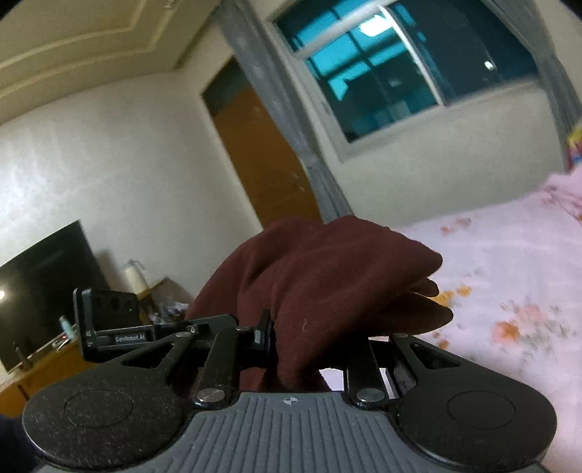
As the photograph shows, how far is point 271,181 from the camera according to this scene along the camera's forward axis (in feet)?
8.11

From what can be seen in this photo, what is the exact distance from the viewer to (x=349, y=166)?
1.97m

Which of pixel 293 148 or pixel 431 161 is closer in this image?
pixel 431 161

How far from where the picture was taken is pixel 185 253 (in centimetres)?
234.4

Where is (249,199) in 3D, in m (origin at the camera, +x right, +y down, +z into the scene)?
(-0.422, -0.520, 2.752)

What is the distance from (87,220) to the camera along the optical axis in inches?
69.56

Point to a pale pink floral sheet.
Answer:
(509,277)

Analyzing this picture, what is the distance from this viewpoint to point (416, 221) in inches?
71.07

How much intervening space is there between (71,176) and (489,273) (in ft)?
8.86

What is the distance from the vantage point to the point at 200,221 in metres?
2.49

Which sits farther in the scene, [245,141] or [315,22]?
[245,141]

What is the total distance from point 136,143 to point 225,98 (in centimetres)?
97.6

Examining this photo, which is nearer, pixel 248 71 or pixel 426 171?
pixel 426 171

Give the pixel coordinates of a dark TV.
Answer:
[40, 287]

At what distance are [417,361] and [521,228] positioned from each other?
2.727 feet

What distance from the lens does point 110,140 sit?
1.93m

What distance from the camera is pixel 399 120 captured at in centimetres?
163.2

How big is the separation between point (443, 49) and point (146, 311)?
2.79m

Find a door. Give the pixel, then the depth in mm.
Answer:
(262,160), 2419 mm

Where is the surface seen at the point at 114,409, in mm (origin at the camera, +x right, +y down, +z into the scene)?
(-38, 35, 42)
